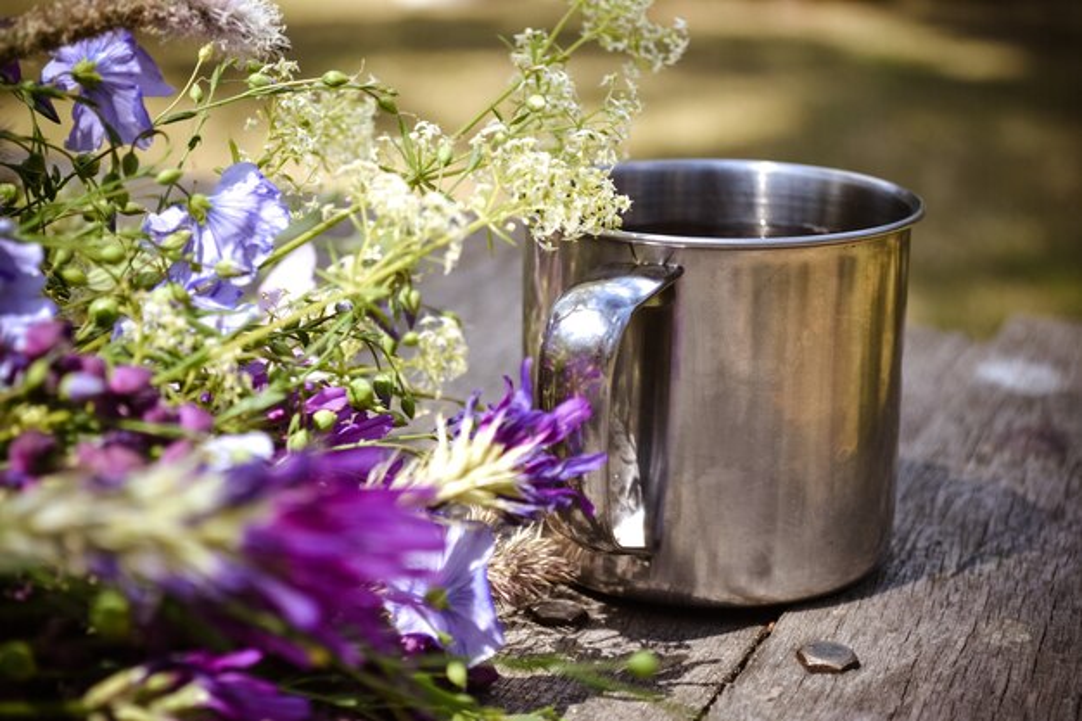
How far are the green stem seen at (311,306) and the cup handle seen at (593,379) from each other?
A: 6.5cm
B: 4.4cm
A
How far are the purple flower seen at (332,550) and the metal mug seen at (731,377) from each other?
A: 3.5cm
B: 1.7cm
C: 7.3cm
D: 15.0cm
D
Is the green stem seen at (311,306) or is the purple flower seen at (332,550) the farther one from the camera?
A: the purple flower
B: the green stem
B
What is the length of the cup handle at its widest or tallest, whichever is longer?
A: 5.6cm
B: 3.7cm
A
Can you estimate how wide the green stem seen at (311,306) actually is?
0.2cm
Before the grasp: does the purple flower seen at (332,550) fit within a 7cm grip aperture?
A: No
B: Yes
B
